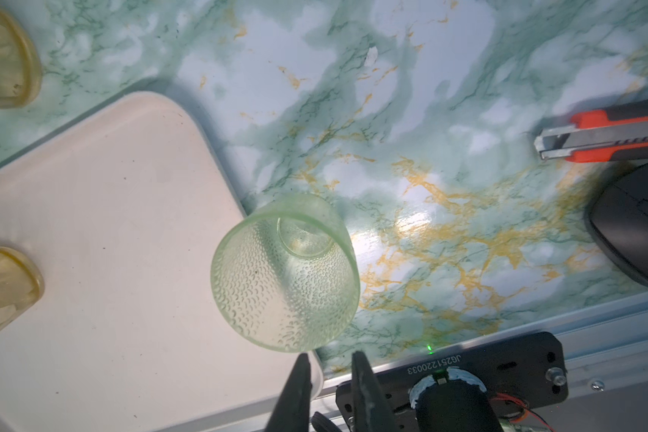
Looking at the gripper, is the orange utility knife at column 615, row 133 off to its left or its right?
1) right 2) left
1
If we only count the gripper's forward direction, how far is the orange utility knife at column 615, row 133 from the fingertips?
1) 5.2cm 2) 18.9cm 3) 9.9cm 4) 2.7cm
3
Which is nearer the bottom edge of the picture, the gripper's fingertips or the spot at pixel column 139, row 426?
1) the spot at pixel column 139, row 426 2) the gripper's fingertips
1
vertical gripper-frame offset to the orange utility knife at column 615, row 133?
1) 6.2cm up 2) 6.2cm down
1
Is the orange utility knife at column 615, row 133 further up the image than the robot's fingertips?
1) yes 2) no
1
